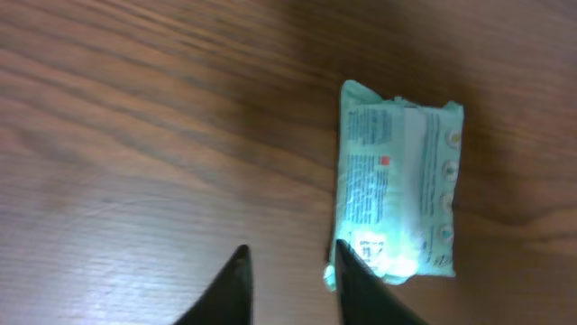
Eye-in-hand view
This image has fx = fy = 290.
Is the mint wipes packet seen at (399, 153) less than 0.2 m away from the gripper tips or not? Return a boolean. true
